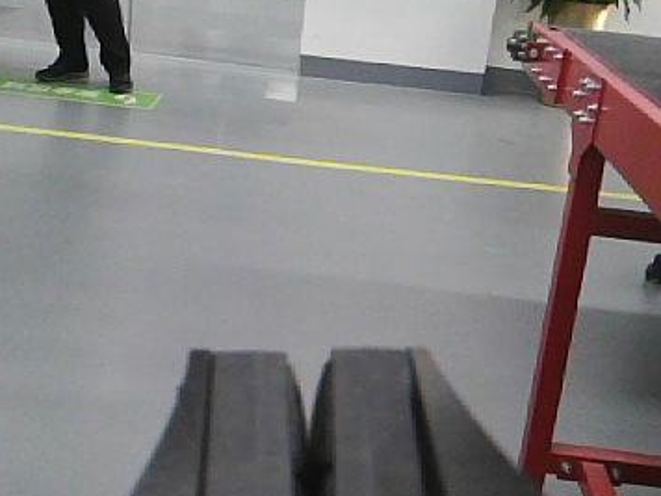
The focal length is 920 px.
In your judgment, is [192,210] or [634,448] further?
[192,210]

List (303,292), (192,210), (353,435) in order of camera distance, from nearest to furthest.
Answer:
1. (353,435)
2. (303,292)
3. (192,210)

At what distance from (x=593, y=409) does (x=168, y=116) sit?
2.220 metres

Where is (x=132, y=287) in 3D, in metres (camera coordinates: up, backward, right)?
(-0.094, -2.228, -0.477)

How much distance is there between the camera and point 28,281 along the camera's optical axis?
218.9 cm

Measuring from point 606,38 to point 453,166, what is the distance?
1653 mm

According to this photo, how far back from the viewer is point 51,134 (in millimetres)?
3249

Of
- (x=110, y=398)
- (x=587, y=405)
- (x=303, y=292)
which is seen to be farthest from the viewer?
(x=303, y=292)

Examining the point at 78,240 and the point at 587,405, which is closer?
the point at 587,405

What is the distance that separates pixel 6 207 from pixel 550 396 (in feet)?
5.608

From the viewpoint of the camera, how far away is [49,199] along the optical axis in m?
2.677

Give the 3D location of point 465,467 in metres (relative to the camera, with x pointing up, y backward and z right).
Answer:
(-0.021, -0.093, 0.013)

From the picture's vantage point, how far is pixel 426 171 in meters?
3.298

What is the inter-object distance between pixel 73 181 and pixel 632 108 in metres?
2.027

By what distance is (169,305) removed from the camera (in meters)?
2.161

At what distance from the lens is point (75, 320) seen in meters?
2.049

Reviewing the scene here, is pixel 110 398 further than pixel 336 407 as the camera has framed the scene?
Yes

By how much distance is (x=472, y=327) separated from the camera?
7.308 feet

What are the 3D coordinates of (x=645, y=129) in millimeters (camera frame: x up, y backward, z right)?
(148, -1141, 389)

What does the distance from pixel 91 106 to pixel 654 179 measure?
2.909 m

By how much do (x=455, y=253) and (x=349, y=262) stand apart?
334mm

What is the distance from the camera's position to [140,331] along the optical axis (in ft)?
6.661

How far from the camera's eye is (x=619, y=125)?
1243 mm
